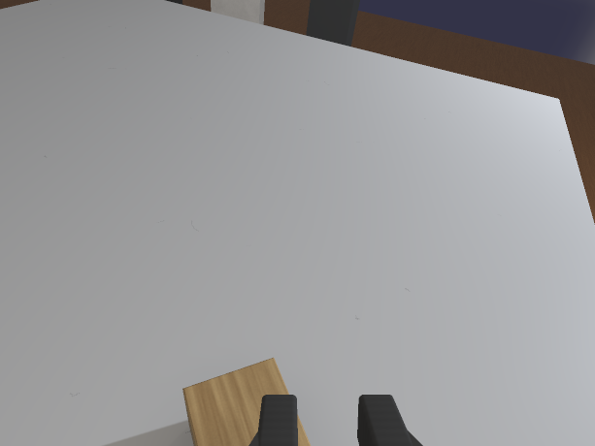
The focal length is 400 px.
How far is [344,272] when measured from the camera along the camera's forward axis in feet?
0.96

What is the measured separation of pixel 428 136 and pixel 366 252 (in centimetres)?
22.4

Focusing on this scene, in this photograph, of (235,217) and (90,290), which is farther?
(235,217)

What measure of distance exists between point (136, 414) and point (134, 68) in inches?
17.60

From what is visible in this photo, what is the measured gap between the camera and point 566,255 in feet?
1.10

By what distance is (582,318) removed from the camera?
285 millimetres

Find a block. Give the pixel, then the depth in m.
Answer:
(234, 411), 0.169 m

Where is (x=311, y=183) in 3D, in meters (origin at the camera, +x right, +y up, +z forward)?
(0.013, 0.037, 0.369)

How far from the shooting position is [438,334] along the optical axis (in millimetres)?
261

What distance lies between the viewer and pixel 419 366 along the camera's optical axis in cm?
24.2

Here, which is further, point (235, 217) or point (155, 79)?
point (155, 79)

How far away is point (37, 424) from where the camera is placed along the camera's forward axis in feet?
0.64

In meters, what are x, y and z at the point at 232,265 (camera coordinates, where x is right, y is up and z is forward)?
(-0.047, -0.030, 0.285)

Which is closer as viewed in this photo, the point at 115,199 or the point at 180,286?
the point at 180,286

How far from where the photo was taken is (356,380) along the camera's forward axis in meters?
0.23

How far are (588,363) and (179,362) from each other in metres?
0.26

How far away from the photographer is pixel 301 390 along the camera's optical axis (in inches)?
8.75

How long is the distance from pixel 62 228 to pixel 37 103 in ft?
0.69
